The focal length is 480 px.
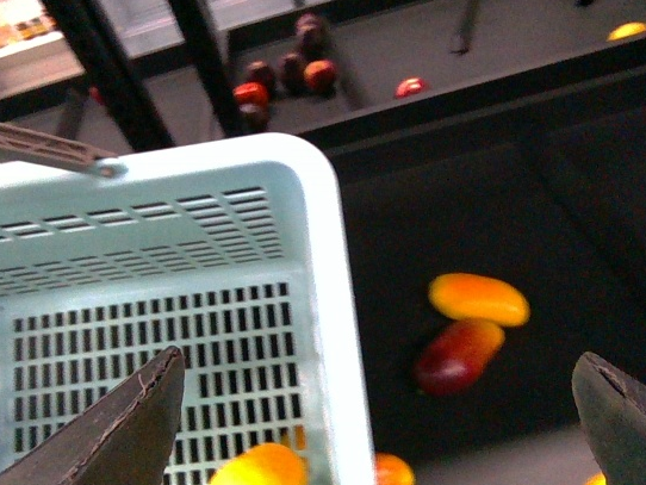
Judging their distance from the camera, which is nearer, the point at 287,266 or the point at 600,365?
the point at 600,365

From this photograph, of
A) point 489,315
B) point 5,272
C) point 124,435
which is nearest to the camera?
point 124,435

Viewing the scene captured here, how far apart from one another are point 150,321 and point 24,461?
1.374 feet

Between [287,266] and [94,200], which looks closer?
[94,200]

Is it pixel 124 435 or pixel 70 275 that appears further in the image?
pixel 70 275

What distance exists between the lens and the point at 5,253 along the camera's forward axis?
0.355m

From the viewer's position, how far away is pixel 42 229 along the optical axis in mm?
323

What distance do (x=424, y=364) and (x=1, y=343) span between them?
427mm

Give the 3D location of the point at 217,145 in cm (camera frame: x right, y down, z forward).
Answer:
(-6.1, -5.6, 28.1)

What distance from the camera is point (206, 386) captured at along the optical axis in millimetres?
452

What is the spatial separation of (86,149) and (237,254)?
18.4 cm

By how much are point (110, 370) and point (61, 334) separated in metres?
0.069

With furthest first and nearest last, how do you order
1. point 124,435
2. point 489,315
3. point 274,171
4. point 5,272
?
1. point 489,315
2. point 5,272
3. point 274,171
4. point 124,435

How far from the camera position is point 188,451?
43.2 cm

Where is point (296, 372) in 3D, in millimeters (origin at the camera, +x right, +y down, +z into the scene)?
(-26, 127, 461)

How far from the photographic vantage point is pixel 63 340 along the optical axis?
46.8cm

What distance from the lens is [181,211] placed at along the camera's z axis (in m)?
0.318

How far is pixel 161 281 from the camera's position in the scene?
464 mm

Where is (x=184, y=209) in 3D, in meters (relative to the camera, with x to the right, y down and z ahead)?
(-0.091, -0.022, 0.315)

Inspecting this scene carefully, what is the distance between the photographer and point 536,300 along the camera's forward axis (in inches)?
24.13

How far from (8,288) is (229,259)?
0.678 ft

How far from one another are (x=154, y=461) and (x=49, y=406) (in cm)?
45.7

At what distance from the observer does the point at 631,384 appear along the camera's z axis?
83mm
